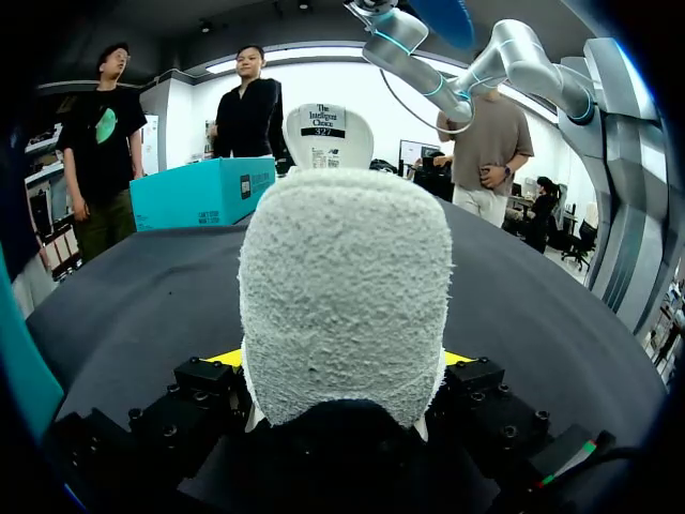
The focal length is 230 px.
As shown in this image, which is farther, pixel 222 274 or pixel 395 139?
pixel 395 139

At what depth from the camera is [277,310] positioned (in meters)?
0.045

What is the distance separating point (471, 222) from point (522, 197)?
3.186 meters

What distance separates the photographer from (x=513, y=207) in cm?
277.3

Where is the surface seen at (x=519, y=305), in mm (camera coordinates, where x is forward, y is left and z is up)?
(190, -199, -48)

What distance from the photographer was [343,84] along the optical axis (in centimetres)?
241.3

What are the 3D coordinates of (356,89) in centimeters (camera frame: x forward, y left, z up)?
(245.3, -22.2, 238.8)

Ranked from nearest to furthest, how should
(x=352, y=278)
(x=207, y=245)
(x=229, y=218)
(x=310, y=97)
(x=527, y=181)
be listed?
1. (x=352, y=278)
2. (x=207, y=245)
3. (x=229, y=218)
4. (x=310, y=97)
5. (x=527, y=181)

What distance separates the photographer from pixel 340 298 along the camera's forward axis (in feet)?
0.141

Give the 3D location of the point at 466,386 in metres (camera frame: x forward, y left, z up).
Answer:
(0.060, -0.043, -0.042)

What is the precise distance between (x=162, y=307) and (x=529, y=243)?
3574 millimetres

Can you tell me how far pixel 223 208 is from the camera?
386 millimetres

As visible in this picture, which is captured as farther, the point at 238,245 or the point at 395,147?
the point at 395,147

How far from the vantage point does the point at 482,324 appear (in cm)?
16.9

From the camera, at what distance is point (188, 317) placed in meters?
0.166

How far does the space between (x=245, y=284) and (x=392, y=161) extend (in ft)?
10.599

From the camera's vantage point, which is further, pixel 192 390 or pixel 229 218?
pixel 229 218

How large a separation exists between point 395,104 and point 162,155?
344.1 cm

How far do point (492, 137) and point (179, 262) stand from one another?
1.142 m

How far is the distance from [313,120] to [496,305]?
0.796ft

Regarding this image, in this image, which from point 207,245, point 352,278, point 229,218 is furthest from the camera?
point 229,218

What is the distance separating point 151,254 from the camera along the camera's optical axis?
0.288m

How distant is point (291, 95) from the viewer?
2.444 m
